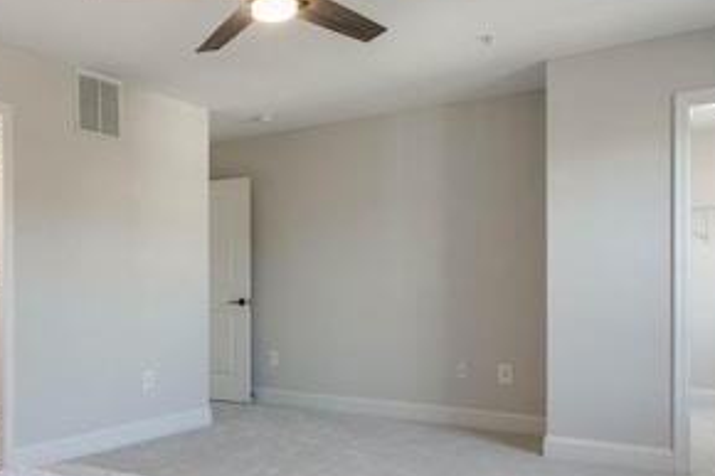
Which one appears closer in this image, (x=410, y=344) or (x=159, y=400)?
(x=159, y=400)

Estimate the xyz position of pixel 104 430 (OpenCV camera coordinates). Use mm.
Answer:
(-1694, 1286, 4405)

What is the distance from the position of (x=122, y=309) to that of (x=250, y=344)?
1995 mm

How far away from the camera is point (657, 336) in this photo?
14.5 feet

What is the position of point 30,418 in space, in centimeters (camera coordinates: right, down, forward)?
(-196, 108, 389)

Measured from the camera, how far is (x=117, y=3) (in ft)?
11.2

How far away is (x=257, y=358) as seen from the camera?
21.7ft

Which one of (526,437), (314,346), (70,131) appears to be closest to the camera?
(70,131)

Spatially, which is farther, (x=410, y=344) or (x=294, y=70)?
(x=410, y=344)

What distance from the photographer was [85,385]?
430 centimetres

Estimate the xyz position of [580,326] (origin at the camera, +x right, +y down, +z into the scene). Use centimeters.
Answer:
(133, 57, 462)

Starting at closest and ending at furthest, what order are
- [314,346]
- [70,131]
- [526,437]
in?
1. [70,131]
2. [526,437]
3. [314,346]

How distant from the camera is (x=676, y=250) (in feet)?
14.5

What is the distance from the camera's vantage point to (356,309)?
6.18 m

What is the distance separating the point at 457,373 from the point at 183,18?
11.5ft

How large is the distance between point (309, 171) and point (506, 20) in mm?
2751

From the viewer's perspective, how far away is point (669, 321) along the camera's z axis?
14.4 feet

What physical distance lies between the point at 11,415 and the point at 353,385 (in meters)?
3.09

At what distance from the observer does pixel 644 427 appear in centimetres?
440

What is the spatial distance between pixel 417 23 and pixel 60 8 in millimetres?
1871

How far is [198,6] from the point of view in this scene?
350 centimetres

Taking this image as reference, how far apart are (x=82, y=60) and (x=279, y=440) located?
2.86 metres

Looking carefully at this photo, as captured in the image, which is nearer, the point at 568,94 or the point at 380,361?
the point at 568,94
